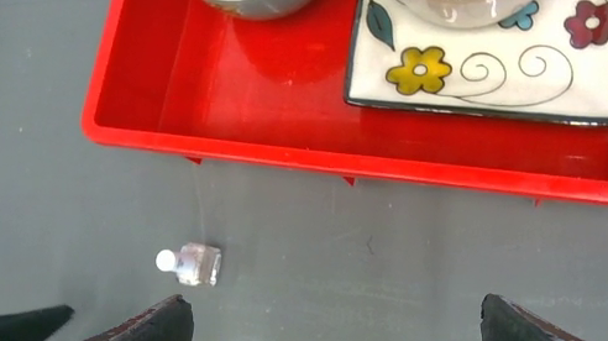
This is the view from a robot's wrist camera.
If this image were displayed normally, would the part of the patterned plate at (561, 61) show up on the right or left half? Right.
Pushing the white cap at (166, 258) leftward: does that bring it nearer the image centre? No.
